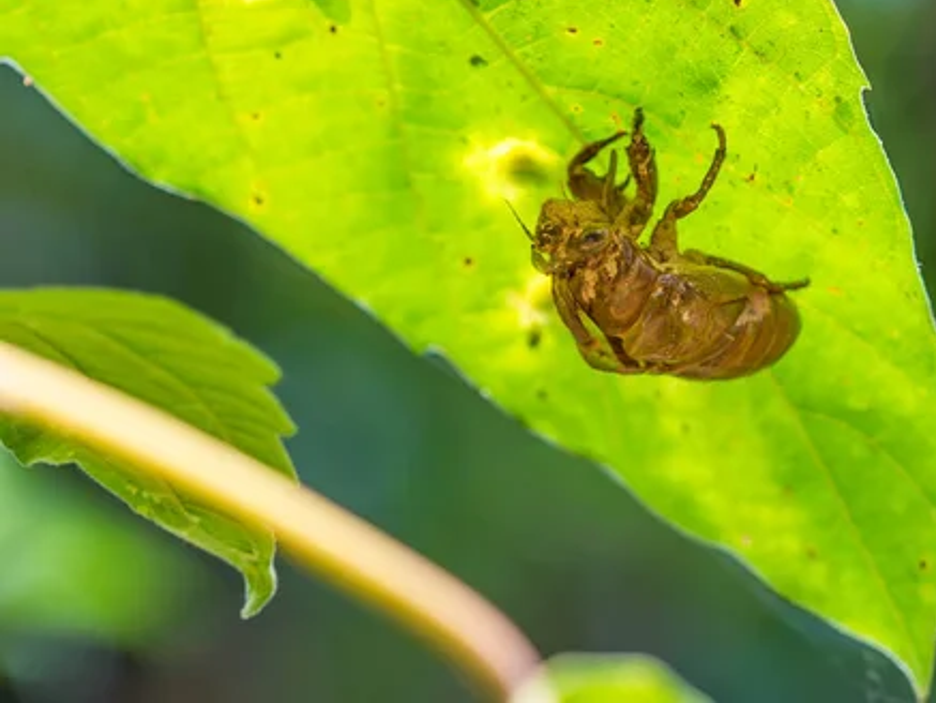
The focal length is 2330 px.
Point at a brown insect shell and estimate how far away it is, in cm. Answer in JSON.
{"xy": [662, 298], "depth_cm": 22.4}
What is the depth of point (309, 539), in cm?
15.4
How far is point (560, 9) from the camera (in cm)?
17.9
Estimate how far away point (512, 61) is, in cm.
18.3
